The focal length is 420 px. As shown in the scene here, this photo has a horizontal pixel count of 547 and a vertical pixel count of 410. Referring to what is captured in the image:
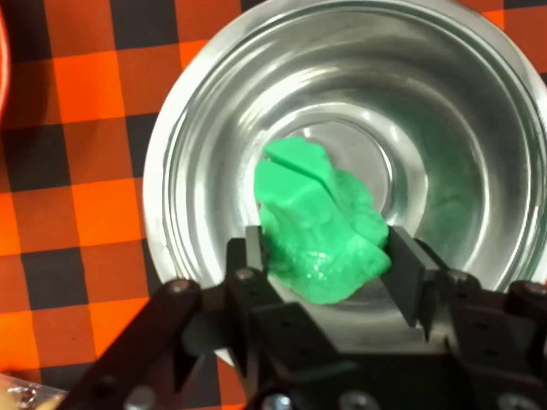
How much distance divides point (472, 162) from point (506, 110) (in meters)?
0.03

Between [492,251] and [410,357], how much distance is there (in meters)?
0.15

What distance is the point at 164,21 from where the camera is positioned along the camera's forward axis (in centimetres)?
25.5

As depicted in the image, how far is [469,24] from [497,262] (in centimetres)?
11.5

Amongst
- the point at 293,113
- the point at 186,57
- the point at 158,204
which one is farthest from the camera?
the point at 186,57

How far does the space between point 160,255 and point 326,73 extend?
12.6cm

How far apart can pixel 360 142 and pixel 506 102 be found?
7.4 cm

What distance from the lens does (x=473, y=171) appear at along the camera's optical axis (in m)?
0.23

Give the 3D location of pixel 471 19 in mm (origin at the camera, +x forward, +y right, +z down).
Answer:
(191, 87, -82)

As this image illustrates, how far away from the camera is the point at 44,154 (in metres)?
0.26

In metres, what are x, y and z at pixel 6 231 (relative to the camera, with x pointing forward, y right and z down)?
(0.263, -0.175, 0.017)

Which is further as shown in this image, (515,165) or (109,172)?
(109,172)

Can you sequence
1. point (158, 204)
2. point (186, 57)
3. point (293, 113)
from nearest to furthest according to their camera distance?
1. point (158, 204)
2. point (293, 113)
3. point (186, 57)

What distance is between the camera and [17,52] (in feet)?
0.82

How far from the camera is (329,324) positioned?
0.718 ft

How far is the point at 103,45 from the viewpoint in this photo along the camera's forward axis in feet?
0.83

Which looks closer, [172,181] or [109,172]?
[172,181]

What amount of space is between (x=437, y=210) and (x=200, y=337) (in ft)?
0.57

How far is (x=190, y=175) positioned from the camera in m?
0.21

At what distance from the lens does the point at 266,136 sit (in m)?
0.23

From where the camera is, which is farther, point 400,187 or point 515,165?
point 400,187

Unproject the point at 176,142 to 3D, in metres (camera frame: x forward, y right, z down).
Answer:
(0.197, -0.046, -0.030)

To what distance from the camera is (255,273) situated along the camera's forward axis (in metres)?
0.13
